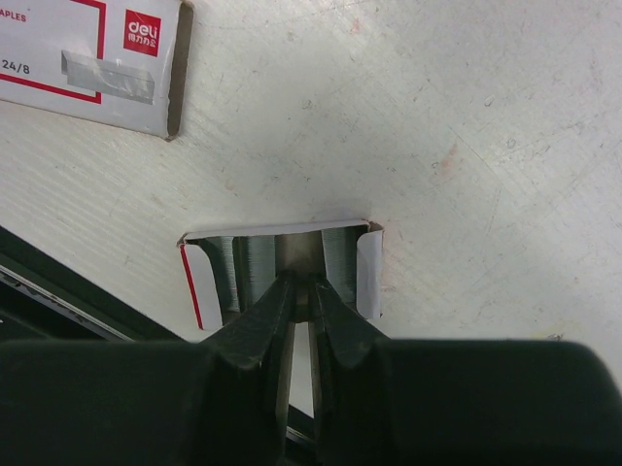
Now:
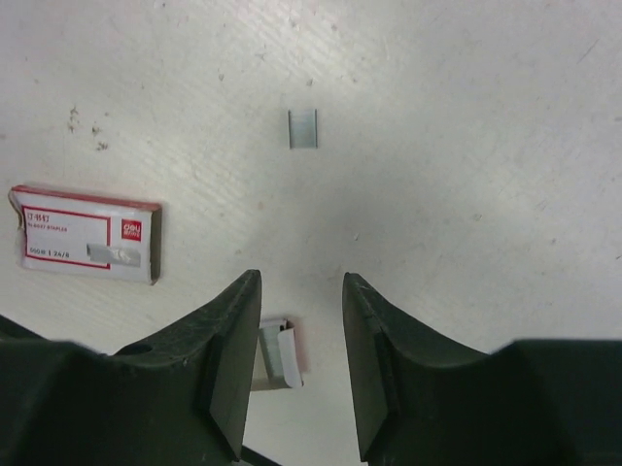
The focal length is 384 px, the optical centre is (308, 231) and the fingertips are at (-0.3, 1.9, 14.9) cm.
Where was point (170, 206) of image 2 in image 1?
[208, 8]
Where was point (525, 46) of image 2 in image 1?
out of view
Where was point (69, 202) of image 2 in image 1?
out of view
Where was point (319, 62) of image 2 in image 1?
out of view
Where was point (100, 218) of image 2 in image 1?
[88, 4]
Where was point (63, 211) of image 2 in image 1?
out of view
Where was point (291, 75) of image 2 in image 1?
out of view
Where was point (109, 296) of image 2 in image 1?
[95, 156]
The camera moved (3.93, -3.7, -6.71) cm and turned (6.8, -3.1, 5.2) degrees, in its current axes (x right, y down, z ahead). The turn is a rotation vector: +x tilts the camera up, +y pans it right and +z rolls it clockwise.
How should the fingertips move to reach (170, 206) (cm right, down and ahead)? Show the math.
Same point in image 1: (208, 8)
Lens distortion: small
With the camera's turn undone = (208, 8) rotated by (-6.8, 3.1, -5.2) degrees = (219, 76)
Disparity in y = 76 - 206 = -130 px
Pixels from centre = 76 - 231 = -155 px
Depth = (focal length · move down - pixels from centre · move ahead) / disparity = (384 · (-3.7) - (-155) · (-6.71)) / (-130) = (-1420.8 - 1040.05) / (-130) = -2460.85 / (-130) = 18.9 cm
Right of the camera = (x - centre x) · depth / focal length = (170 - 308) · 18.9 / 384 = -6.8 cm
Down from the camera = (y - centre y) · depth / focal length = (206 - 231) · 18.9 / 384 = -1.2 cm
From the fingertips = (right, down, depth) - fingertips = (-6.8, -1.2, 18.9) - (-0.3, 1.9, 14.9) = (-6.5, -3.1, 4.0) cm
If I closed now, would that point be between the fingertips? no
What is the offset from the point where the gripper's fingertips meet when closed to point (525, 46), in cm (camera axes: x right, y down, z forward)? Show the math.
Same point in image 1: out of view, so can't triangulate
Estimated depth ≈ 16.8 cm
Right of the camera ≈ 9.6 cm
Down from the camera ≈ -8.3 cm
From the fingertips = (right, down, depth) - fingertips = (9.6, -8.3, 16.8) - (-0.3, 1.9, 14.9) = (9.9, -10.2, 1.9) cm
If I closed now, would that point be between the fingertips? no
